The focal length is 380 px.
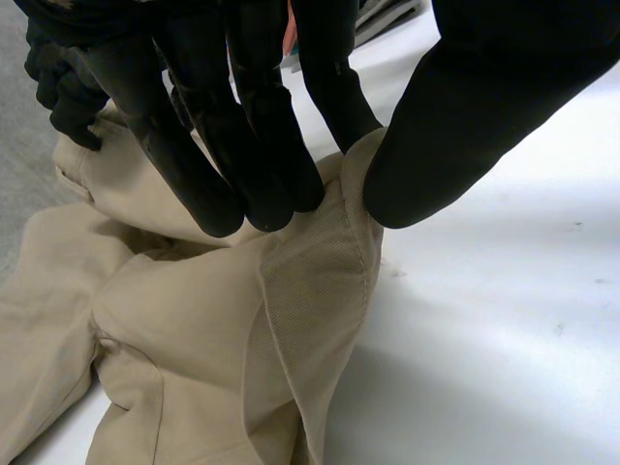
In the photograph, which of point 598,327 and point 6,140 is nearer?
point 598,327

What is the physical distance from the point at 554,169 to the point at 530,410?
0.465 feet

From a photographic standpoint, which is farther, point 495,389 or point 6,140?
point 6,140

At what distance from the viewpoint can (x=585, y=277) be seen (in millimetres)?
175

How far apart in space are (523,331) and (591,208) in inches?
3.06

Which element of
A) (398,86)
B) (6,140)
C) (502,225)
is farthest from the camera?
(6,140)

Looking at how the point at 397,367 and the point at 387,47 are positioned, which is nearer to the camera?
the point at 397,367

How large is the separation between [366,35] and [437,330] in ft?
1.80

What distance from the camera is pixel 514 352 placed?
171 mm

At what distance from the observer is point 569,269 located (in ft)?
0.59

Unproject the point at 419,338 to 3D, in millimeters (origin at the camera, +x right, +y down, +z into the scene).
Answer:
(57, 54, 199)

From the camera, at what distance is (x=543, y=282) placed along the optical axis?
18.3cm

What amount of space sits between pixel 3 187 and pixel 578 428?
0.78 m

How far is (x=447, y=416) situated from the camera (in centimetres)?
16.9

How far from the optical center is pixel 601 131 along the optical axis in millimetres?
225

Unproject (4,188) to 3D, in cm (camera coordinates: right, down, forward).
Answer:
(-50.3, -7.8, 61.9)

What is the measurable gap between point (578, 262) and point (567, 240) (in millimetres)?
14

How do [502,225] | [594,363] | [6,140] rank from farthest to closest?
[6,140], [502,225], [594,363]

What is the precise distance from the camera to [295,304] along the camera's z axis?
0.397 ft

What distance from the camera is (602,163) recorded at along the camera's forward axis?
21.0 centimetres

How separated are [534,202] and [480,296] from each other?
0.220 feet

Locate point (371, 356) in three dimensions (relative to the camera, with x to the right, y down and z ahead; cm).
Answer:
(3.3, 6.5, 20.4)

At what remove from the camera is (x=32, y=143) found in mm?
643
